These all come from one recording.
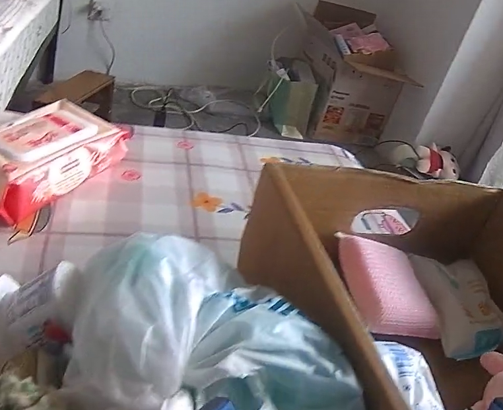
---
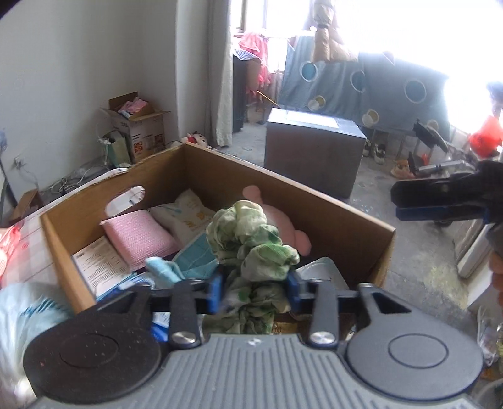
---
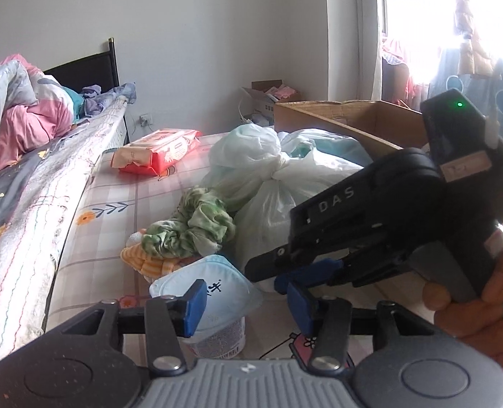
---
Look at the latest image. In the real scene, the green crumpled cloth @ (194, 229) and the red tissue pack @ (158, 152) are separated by 30.2 cm, point to point.
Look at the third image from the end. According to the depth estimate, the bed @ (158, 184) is 54.3 cm from the camera.
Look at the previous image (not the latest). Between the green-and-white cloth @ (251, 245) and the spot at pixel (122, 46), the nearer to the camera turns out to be the green-and-white cloth @ (251, 245).
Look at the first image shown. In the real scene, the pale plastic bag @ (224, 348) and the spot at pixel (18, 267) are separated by 25.1 cm, point to point.
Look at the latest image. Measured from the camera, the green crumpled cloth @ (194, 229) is 22.4 cm away.
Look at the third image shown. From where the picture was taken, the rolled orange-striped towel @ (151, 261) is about 23.2 cm away.
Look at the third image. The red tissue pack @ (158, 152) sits 47.3 cm from the camera.
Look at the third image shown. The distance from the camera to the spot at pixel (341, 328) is 7.5 cm.
